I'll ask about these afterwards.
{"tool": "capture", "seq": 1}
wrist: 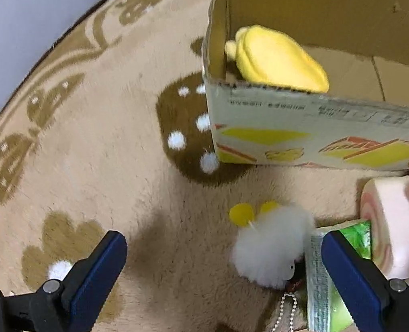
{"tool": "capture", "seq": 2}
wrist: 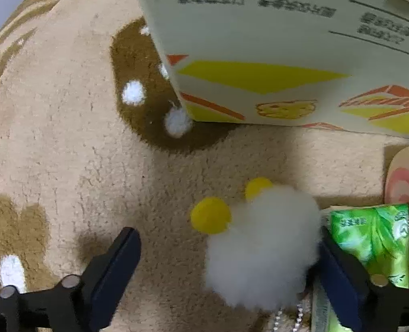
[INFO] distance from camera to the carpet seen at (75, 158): 144 mm
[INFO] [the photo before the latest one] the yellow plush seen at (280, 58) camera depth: 164 mm
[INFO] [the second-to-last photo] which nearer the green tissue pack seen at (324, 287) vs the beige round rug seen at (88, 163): the green tissue pack
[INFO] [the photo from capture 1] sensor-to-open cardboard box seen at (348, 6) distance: 167 mm
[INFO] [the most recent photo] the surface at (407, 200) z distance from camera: 99 mm
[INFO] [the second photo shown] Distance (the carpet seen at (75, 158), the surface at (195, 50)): 115 mm
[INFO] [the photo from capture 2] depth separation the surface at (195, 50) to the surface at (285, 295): 21 mm
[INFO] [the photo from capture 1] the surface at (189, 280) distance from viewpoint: 176 mm
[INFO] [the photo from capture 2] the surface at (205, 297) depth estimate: 125 mm
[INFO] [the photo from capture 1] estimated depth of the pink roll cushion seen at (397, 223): 124 mm
